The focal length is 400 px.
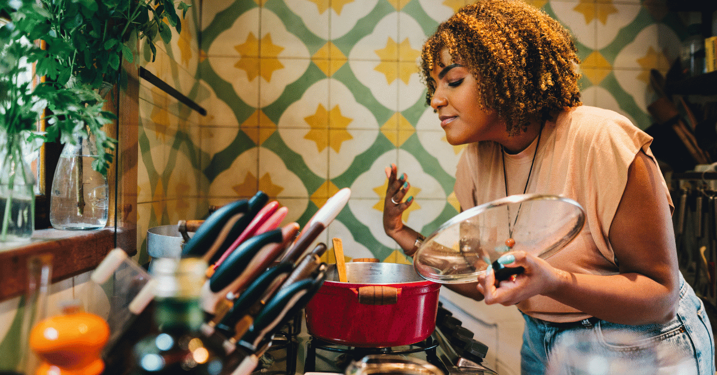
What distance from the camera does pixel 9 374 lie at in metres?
0.31

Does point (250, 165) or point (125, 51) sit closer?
point (125, 51)

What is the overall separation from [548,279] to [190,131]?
51.9 inches

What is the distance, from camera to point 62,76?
59 centimetres

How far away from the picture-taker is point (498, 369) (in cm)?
89

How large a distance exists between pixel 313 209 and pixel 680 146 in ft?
4.97

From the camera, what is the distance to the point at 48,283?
0.41 m

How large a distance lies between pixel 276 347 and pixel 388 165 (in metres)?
1.01

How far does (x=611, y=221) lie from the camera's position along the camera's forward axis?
0.72m

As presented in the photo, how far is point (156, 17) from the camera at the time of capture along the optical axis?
30.0 inches

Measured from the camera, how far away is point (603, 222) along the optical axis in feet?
2.42

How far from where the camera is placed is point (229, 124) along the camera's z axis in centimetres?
164

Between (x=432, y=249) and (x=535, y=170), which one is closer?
(x=432, y=249)

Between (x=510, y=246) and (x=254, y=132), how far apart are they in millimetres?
1259

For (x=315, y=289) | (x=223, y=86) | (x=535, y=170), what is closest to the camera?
(x=315, y=289)

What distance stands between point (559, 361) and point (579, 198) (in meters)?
0.35

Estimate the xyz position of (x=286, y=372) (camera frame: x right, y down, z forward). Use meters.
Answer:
(-0.13, 0.32, 0.70)

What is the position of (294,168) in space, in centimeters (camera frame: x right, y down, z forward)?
(-26, -8, 166)

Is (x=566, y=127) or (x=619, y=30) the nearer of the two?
(x=566, y=127)

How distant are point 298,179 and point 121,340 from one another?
4.07ft

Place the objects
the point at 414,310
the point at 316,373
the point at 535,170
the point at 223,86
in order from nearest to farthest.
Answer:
1. the point at 316,373
2. the point at 414,310
3. the point at 535,170
4. the point at 223,86

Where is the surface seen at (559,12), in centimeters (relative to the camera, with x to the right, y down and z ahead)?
(86, -75, 172)

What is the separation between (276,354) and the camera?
0.78 meters
